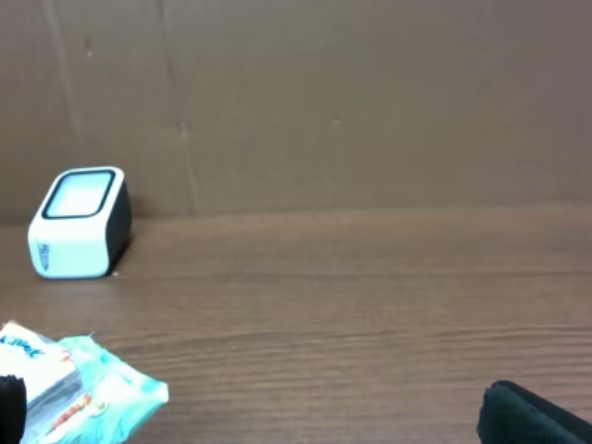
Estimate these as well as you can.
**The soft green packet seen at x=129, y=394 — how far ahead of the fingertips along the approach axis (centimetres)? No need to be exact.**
About 9 centimetres.

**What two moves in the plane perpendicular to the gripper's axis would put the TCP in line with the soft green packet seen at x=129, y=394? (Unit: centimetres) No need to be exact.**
5 centimetres to the left / 8 centimetres down.

